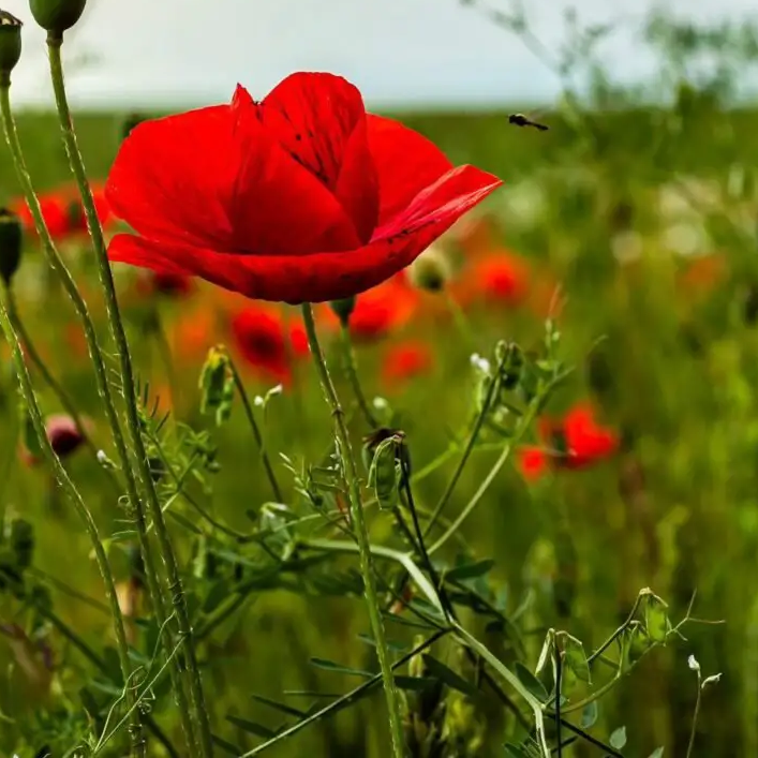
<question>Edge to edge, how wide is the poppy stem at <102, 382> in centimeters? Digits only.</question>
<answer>0.2</answer>
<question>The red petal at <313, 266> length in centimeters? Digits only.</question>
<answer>7.7</answer>
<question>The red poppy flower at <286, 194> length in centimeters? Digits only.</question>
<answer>8.1</answer>
